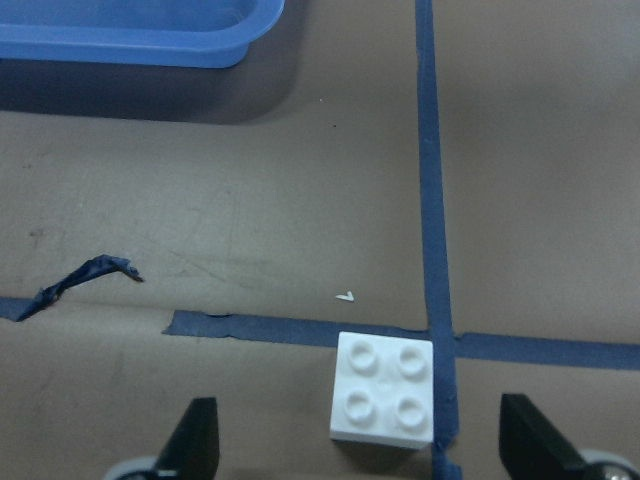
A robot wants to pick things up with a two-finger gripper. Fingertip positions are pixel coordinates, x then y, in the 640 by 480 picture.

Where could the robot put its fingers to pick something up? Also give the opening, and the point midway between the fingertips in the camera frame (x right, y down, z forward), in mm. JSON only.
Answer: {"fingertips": [[302, 384], [456, 403]], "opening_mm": 54, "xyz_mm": [18, 55, 161]}

